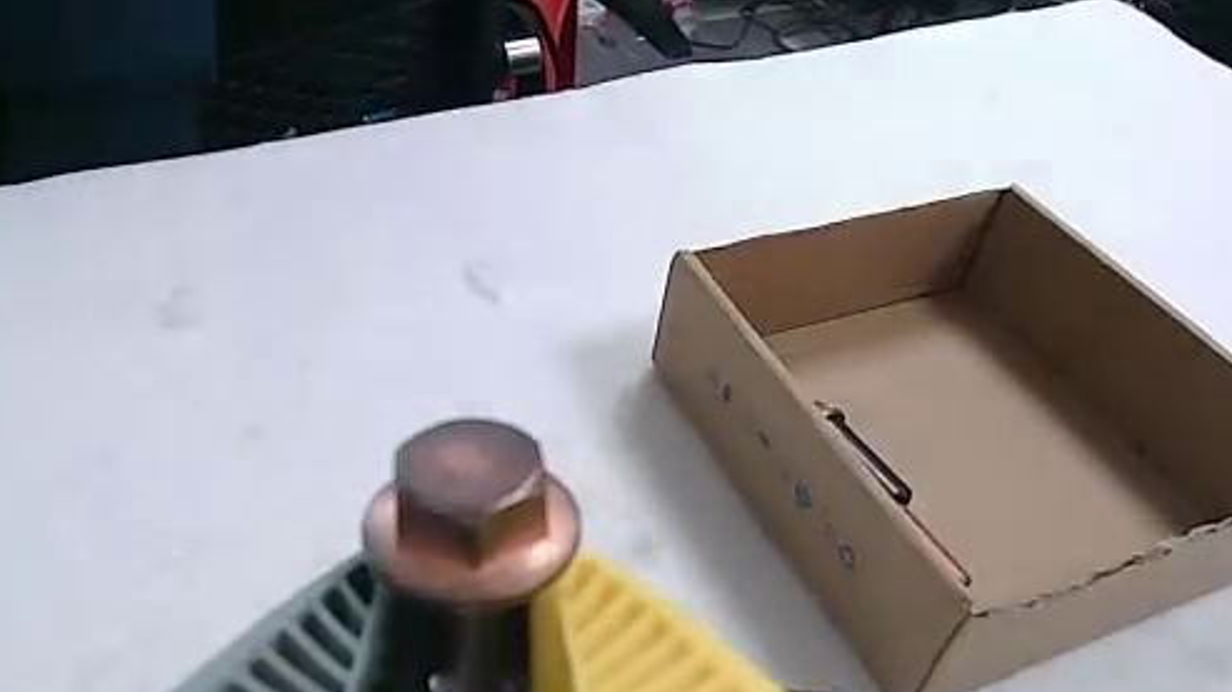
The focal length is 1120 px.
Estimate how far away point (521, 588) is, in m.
0.106
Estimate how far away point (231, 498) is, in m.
0.352
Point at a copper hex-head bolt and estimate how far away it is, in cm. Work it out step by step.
Pixel: (473, 525)
Endpoints: (471, 420), (471, 605)
Size in the image = 605 - 420 = 185 px
Physical size ≈ 1.8 cm
Distance = focal length * physical size / size in the image = 1120 * 1.8 / 185 = 10.9 cm
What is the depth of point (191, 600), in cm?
32.3
